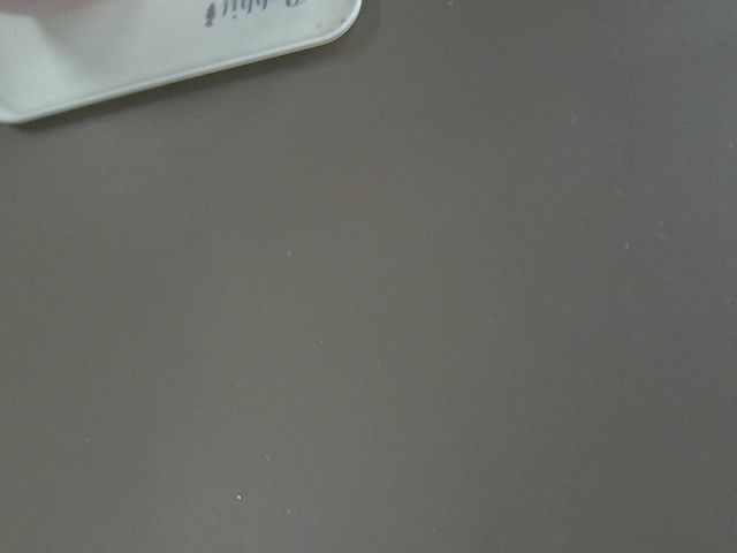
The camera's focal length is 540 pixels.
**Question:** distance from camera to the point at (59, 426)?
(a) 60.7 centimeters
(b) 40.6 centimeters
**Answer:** (b)

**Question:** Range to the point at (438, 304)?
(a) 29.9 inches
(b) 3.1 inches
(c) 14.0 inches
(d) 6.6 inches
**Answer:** (c)

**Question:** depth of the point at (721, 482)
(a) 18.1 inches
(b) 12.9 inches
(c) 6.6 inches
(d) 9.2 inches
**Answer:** (b)

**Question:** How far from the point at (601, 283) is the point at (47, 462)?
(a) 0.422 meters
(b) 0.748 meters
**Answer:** (a)

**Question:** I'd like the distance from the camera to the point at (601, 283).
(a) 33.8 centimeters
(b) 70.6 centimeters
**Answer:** (a)

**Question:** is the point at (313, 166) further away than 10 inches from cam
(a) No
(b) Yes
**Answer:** (b)

